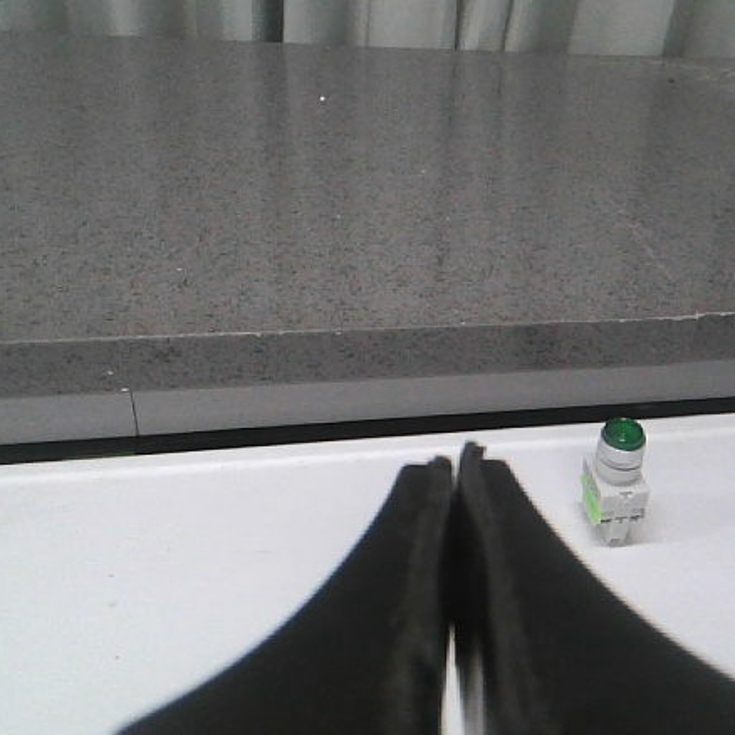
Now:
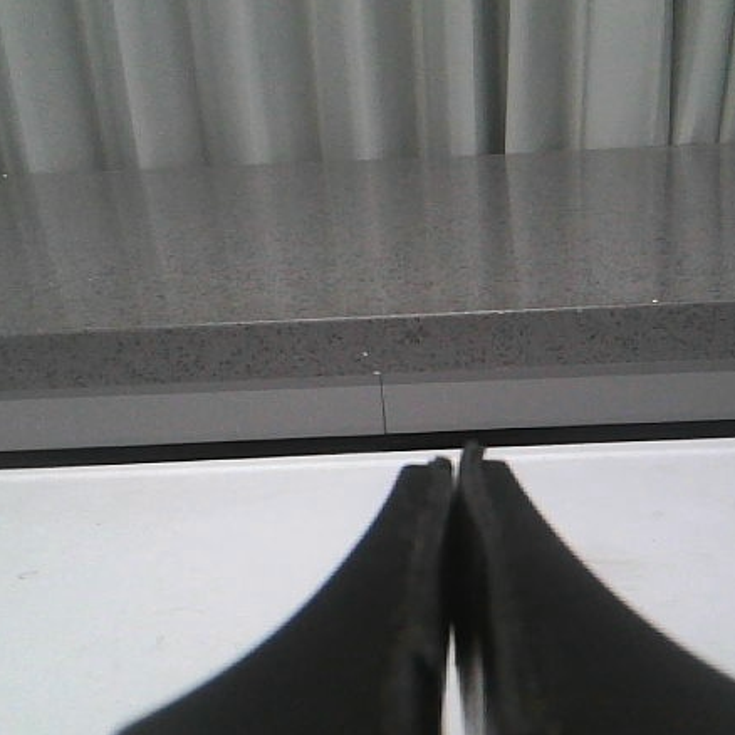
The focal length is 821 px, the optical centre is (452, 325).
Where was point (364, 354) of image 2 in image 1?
[110, 373]
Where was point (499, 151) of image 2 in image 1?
[277, 39]
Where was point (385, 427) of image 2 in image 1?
[136, 429]
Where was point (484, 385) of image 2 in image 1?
[241, 395]
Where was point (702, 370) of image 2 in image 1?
[452, 379]
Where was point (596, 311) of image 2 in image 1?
[353, 334]
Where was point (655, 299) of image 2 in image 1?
[412, 318]
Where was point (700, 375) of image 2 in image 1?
[450, 382]
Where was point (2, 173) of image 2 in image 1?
out of view
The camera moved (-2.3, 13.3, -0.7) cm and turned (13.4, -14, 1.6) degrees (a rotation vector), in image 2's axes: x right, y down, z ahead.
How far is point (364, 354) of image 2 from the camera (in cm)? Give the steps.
In image 1: (110, 373)
Lens distortion: small
Without the rotation = (110, 373) rotated by (-13.4, 14, -1.6) degrees = (323, 569)
Parallax in y = 569 - 354 = 215 px
Pixels from centre = 569 - 325 = 244 px
Depth = (focal length * move down - pixels from centre * move ahead) / parallax = (821 * 13.3 - 244 * (-0.7)) / 215 = (10919.3 - (-170.8)) / 215 = 11090.1 / 215 = 51.6 cm
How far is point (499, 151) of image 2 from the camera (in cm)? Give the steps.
In image 1: (277, 39)
Lens distortion: small
Without the rotation = (277, 39) rotated by (-13.4, 14, -1.6) degrees = (480, 248)
Parallax in y = 248 - 151 = 97 px
Pixels from centre = 248 - 325 = -77 px
Depth = (focal length * move down - pixels from centre * move ahead) / parallax = (821 * 13.3 - (-77) * (-0.7)) / 97 = (10919.3 - 53.9) / 97 = 10865.4 / 97 = 112.0 cm
